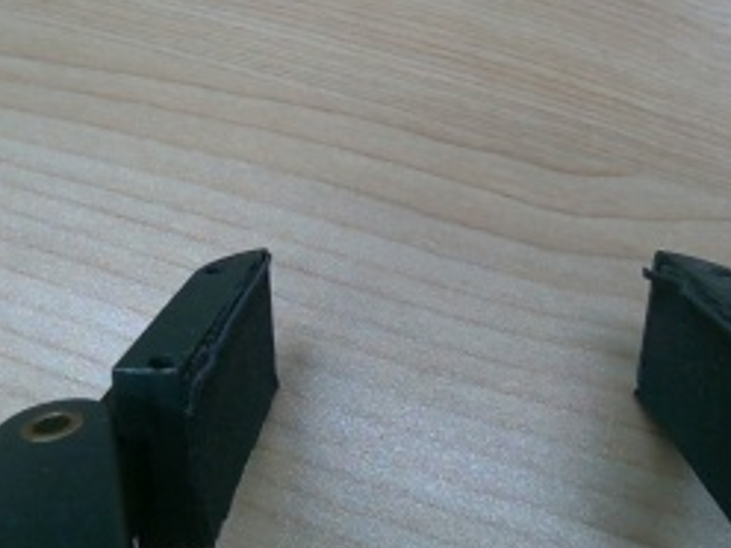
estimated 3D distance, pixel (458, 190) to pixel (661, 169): 41 millimeters
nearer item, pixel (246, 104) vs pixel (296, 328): pixel (296, 328)
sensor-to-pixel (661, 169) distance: 124 millimeters
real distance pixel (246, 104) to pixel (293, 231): 35 millimeters
